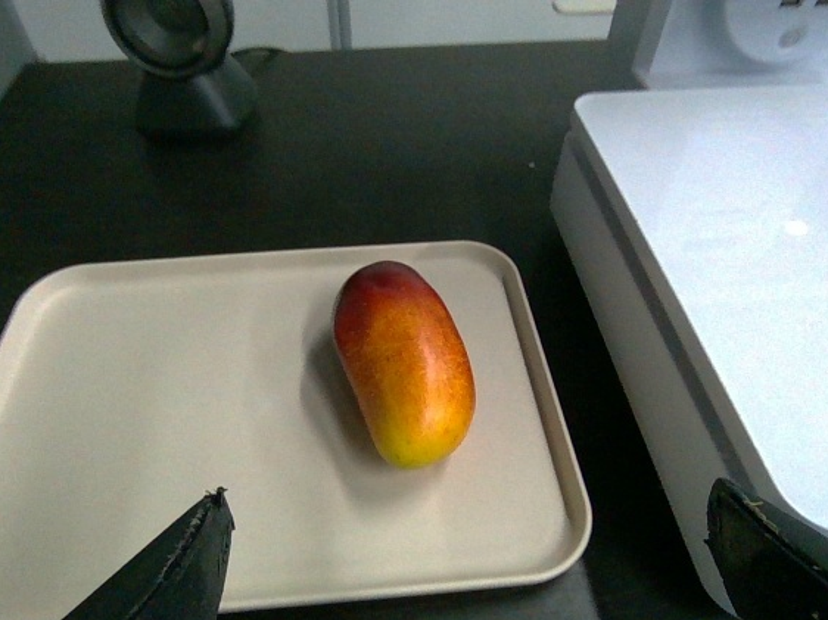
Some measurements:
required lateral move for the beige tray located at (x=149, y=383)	Left
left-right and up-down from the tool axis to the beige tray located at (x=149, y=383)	6.0 in left, 4.1 in down
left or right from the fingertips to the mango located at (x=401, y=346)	Left
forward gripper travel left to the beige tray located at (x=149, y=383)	7.9 in
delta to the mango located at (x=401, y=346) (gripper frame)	0.5 in left, 2.3 in down, 6.3 in forward
